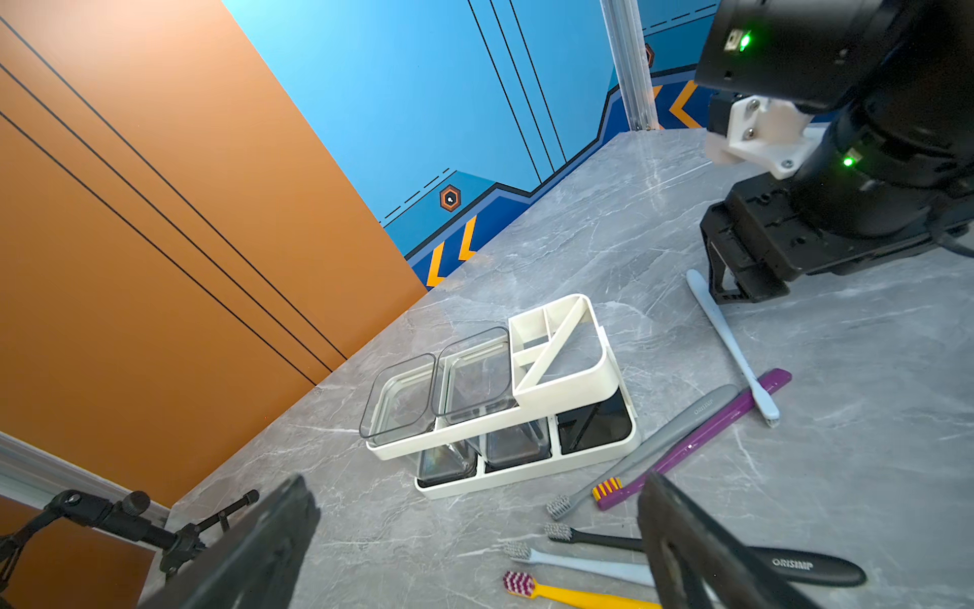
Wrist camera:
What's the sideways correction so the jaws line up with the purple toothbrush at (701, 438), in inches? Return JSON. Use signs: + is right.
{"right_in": 7.0}

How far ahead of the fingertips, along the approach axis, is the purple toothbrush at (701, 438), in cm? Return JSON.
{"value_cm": 13.2}

